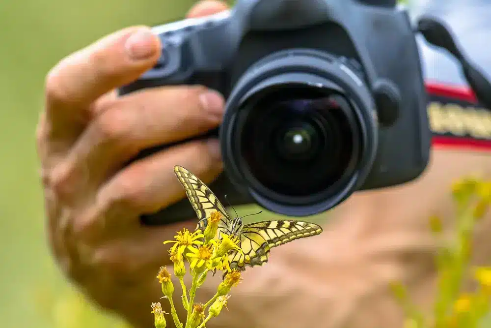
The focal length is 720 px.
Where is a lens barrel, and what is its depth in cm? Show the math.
Location: (298, 132)
Edges: (288, 215), (310, 51)
Size in the image = sqrt((310 - 288)^2 + (215 - 51)^2) = 165 px
Real size: about 8.7 cm
Distance from the camera = focal length * real size / size in the image = 720 * 8.7 / 165 = 38.0 cm
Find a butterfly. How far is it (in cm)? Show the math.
Location: (246, 233)
Edges: (174, 171), (315, 234)
Size in the image = sqrt((315 - 174)^2 + (234 - 171)^2) = 154 px
Real size: about 5.6 cm
Distance from the camera = focal length * real size / size in the image = 720 * 5.6 / 154 = 26.2 cm
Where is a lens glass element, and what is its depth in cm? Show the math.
Location: (298, 139)
Edges: (243, 158), (355, 120)
Size in the image = sqrt((355 - 243)^2 + (158 - 120)^2) = 118 px
Real size: about 6.2 cm
Distance from the camera = focal length * real size / size in the image = 720 * 6.2 / 118 = 37.8 cm
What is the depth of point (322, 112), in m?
0.373
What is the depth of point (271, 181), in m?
0.372
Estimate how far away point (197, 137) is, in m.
0.456
